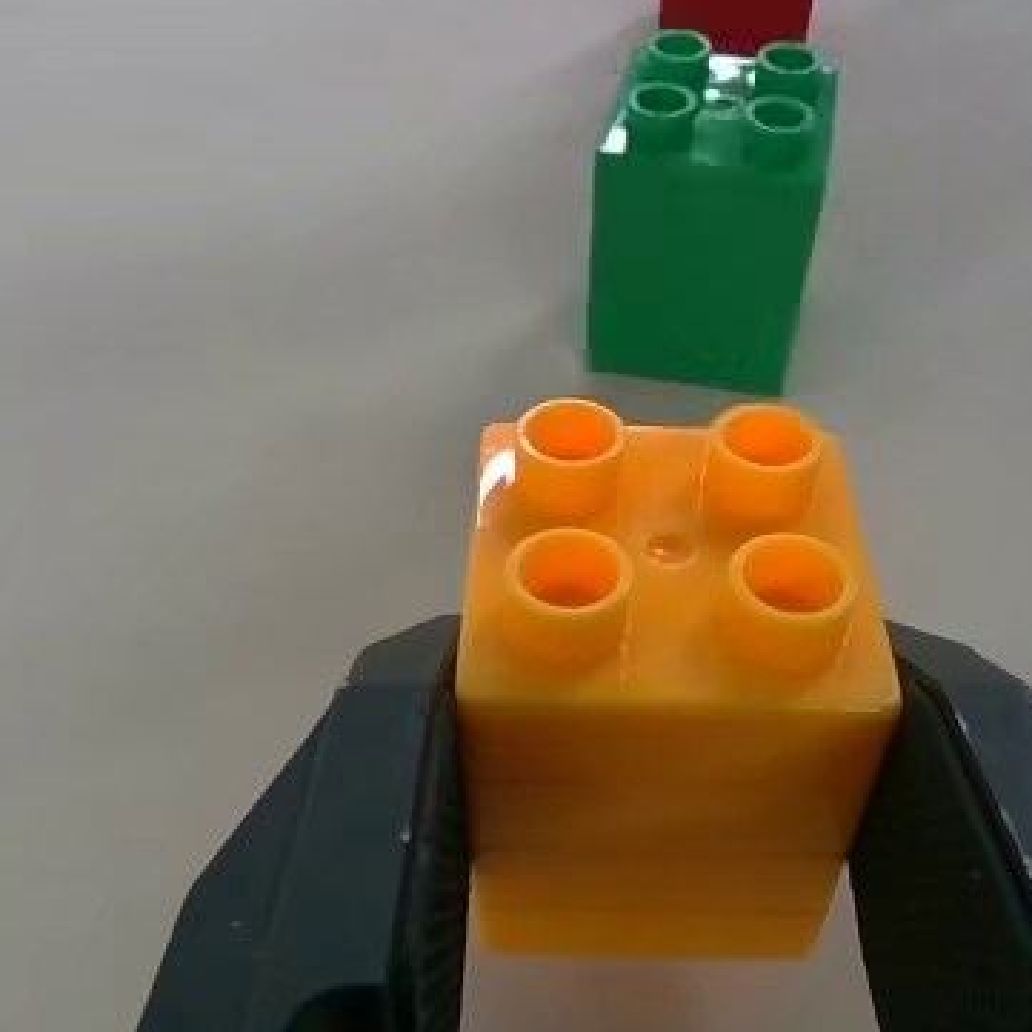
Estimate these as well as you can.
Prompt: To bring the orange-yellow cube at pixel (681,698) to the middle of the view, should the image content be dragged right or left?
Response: left

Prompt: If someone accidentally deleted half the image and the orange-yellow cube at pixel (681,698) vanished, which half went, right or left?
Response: right

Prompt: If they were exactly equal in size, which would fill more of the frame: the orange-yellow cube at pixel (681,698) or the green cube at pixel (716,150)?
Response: the orange-yellow cube

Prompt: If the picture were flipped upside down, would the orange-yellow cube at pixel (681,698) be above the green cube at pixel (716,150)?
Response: yes

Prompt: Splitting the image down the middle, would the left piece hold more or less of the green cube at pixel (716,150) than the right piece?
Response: less

